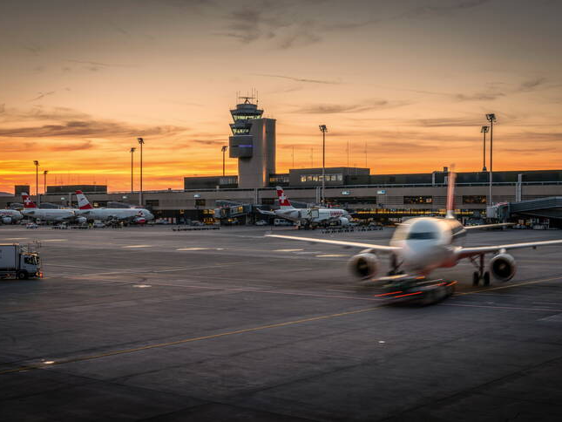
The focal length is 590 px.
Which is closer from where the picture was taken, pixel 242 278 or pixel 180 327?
pixel 180 327

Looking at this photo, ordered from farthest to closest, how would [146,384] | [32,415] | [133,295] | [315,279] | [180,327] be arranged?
[315,279] → [133,295] → [180,327] → [146,384] → [32,415]

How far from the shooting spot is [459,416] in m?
14.5

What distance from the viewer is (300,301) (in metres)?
33.2

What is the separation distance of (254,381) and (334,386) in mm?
2372

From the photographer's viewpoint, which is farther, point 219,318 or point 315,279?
point 315,279

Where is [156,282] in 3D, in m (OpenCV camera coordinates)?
(-8.97, 5.12, 42.75)

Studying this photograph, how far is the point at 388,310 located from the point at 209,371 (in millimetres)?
13123

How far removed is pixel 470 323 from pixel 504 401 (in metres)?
10.8

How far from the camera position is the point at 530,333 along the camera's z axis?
2404 cm

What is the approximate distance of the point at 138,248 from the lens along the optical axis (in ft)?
249

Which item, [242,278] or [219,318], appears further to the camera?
[242,278]

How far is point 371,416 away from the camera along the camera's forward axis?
575 inches

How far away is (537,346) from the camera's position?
21.7 m

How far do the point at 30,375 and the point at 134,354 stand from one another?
12.1ft

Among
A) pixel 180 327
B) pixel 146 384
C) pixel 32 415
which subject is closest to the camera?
pixel 32 415

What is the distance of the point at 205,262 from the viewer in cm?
5813

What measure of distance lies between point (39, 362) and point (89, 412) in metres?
5.95

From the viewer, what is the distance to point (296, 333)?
2453 cm

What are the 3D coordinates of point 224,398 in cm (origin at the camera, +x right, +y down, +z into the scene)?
(-153, 506, 1609)

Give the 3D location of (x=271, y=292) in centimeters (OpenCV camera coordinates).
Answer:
(-60, 506, 3687)

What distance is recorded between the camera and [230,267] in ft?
174

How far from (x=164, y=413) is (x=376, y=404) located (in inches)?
214
